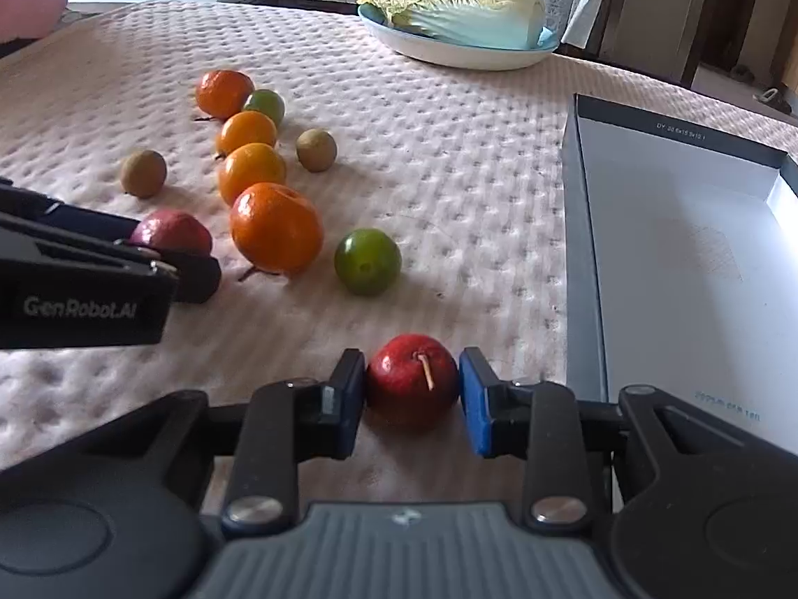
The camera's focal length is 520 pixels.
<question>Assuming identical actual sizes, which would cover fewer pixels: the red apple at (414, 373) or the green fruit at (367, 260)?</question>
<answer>The green fruit.</answer>
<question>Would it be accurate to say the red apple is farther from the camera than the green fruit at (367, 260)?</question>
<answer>No.</answer>
